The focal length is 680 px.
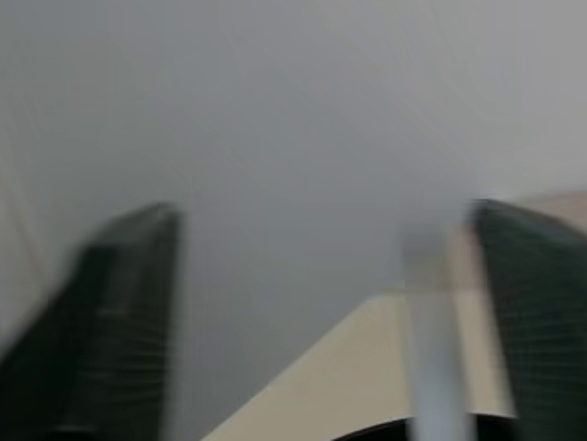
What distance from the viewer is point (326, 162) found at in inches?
31.26

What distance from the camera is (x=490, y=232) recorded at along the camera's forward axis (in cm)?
10.4

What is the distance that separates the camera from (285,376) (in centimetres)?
49.4

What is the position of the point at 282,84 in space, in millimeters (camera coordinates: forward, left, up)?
(789, 13, 160)

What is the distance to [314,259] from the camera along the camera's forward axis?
0.85 metres

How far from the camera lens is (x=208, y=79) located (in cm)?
83.8

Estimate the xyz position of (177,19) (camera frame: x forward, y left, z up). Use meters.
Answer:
(0.830, 0.146, 0.252)

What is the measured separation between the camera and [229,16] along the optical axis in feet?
2.60

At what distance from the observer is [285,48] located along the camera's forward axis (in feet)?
2.53

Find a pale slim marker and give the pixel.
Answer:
(440, 421)

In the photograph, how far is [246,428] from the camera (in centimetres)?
44.4
